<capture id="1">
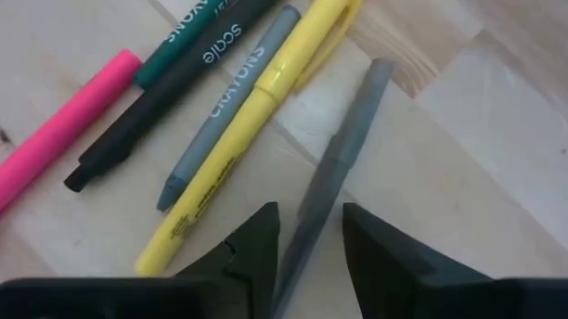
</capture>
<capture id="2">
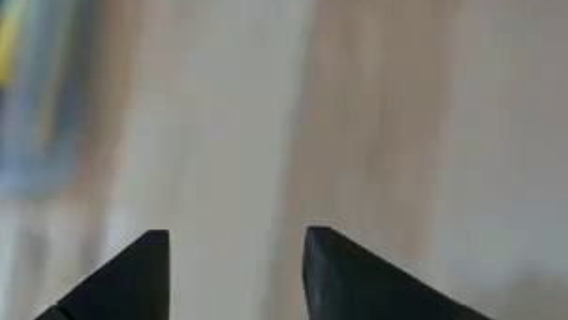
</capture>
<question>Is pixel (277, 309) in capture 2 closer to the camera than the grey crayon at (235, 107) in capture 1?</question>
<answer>no</answer>
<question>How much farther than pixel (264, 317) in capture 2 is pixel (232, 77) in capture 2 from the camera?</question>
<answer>approx. 3.0 centimetres</answer>
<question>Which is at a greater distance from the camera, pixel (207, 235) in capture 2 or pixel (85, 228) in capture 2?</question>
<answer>pixel (85, 228) in capture 2</answer>
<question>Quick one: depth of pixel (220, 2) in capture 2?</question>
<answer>approx. 21.4 centimetres</answer>
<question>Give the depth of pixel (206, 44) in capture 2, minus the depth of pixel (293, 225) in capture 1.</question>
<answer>11.5 centimetres</answer>
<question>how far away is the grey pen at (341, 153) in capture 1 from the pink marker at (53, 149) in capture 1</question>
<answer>approx. 9.4 centimetres</answer>
